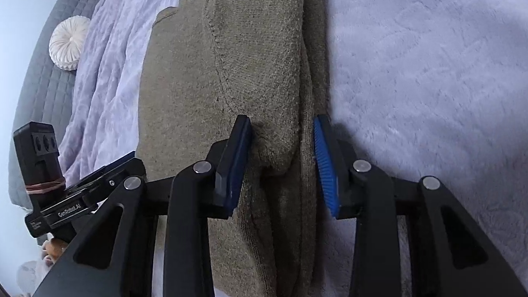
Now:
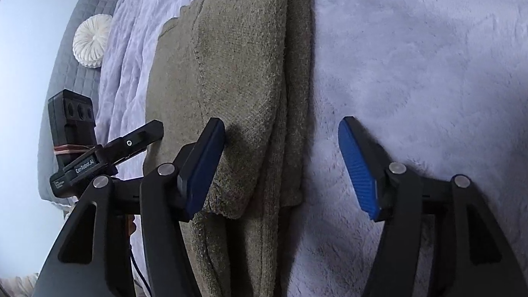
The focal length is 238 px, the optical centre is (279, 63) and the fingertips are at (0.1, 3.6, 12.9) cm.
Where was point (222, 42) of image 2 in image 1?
[241, 10]
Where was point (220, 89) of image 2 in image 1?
[242, 56]
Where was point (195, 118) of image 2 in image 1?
[212, 86]
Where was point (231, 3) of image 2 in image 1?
out of view
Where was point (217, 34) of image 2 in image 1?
[235, 5]
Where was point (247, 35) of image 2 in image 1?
out of view
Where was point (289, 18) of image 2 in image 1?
out of view
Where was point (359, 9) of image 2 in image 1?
out of view
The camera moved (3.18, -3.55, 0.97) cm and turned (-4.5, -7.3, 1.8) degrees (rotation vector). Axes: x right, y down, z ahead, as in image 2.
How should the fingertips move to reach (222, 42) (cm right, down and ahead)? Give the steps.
Match in image 1: (241, 10)
Lens distortion: small
Without the rotation = (241, 10) rotated by (4.5, 7.3, -1.8) degrees = (269, -8)
Parallax in y = -8 - 42 = -50 px
Pixels from centre = -8 - 63 = -71 px
Depth = (focal length * move down - pixels from centre * move ahead) / parallax = (238 * (-3.55) - (-71) * 0.97) / (-50) = (-844.9 - (-68.87)) / (-50) = -776.03 / (-50) = 15.5 cm
Right of the camera = (x - centre x) * depth / focal length = (222 - 279) * 15.5 / 238 = -3.7 cm
Down from the camera = (y - centre y) * depth / focal length = (42 - 63) * 15.5 / 238 = -1.4 cm
From the fingertips = (right, down, depth) - fingertips = (-3.7, -1.4, 15.5) - (0.1, 3.6, 12.9) = (-3.8, -5.0, 2.6) cm
Is that point where the fingertips would close? no
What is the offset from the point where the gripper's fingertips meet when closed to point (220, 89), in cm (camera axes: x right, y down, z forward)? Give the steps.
Match in image 1: (242, 56)
Lens distortion: small
Without the rotation = (242, 56) rotated by (4.5, 7.3, -1.8) degrees = (272, 38)
Parallax in x = 272 - 220 = 52 px
Pixels from centre = 272 - 279 = -7 px
Depth = (focal length * move right - pixels from centre * move ahead) / parallax = (238 * 3.18 - (-7) * 0.97) / 52 = (756.84 - (-6.79)) / 52 = 763.63 / 52 = 14.7 cm
Right of the camera ≈ -3.8 cm
Down from the camera ≈ 1.7 cm
From the fingertips = (right, down, depth) - fingertips = (-3.8, 1.7, 14.7) - (0.1, 3.6, 12.9) = (-3.9, -1.9, 1.8) cm
Is that point where the fingertips would close? no
